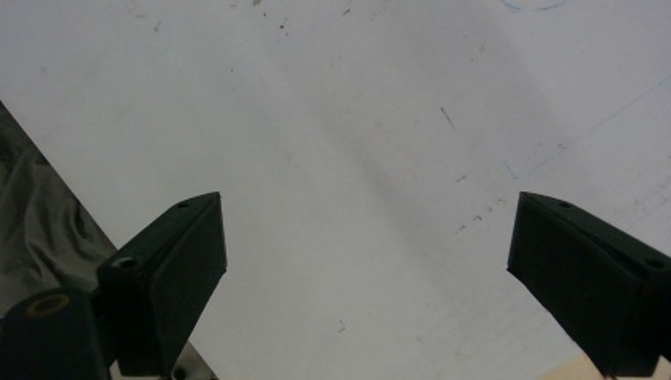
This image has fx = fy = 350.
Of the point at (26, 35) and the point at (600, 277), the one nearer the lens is the point at (600, 277).
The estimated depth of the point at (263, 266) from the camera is 235 mm.
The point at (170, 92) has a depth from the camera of 226 mm.
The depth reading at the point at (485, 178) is 215 mm.
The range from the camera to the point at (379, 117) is 216 mm.
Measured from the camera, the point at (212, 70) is 222 mm away.
